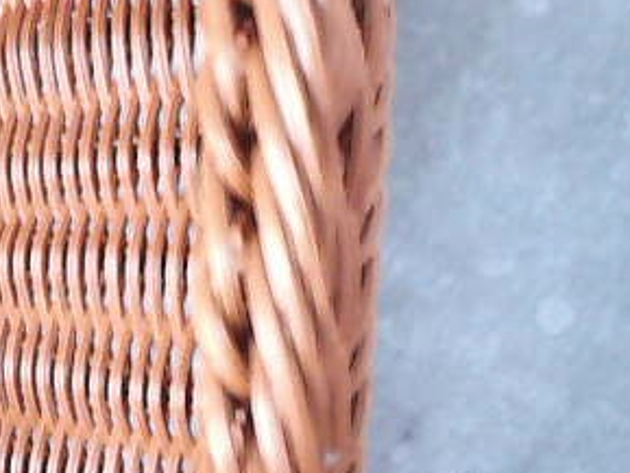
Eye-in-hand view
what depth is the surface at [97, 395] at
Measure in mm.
188 mm
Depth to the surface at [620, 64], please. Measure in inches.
13.1 in
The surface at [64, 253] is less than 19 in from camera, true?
yep
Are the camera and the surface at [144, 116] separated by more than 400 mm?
nope
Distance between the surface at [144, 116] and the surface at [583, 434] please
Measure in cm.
17.9 cm
